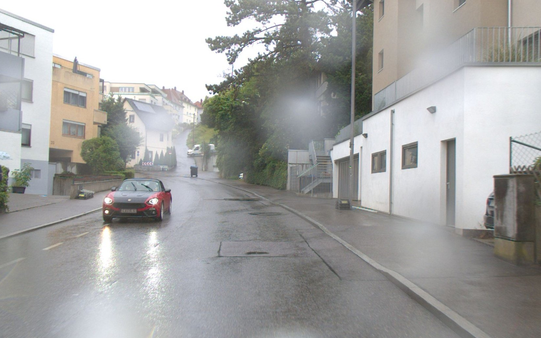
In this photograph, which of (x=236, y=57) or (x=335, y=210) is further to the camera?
(x=236, y=57)

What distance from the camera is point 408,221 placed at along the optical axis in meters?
15.1

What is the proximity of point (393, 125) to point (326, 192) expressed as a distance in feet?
52.4

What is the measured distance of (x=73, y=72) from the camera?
174 ft

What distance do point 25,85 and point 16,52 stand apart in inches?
89.0

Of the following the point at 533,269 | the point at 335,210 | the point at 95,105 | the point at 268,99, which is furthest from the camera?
the point at 95,105

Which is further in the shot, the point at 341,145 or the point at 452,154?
the point at 341,145

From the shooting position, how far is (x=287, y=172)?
38340 millimetres

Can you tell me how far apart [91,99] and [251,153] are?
16347 mm

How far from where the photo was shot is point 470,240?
11.7 m

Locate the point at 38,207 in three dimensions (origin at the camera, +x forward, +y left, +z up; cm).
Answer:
(1973, 863, -134)

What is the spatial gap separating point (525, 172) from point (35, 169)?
3249cm

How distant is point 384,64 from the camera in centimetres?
2874

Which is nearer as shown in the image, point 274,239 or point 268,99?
point 274,239

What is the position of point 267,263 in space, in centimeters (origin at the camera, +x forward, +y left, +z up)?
(874, 4, -150)

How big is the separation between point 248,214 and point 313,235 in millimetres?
6050

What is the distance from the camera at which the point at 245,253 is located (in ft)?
32.5

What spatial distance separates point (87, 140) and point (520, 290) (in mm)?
48852

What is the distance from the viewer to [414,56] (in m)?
26.5

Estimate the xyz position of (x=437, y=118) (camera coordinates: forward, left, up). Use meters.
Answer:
(13.86, -4.42, 1.28)

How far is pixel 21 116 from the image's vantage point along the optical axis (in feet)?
108

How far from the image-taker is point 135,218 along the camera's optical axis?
15816mm

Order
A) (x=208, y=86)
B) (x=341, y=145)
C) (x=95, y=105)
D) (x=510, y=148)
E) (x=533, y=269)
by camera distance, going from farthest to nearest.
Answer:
(x=95, y=105) > (x=208, y=86) > (x=341, y=145) > (x=510, y=148) > (x=533, y=269)
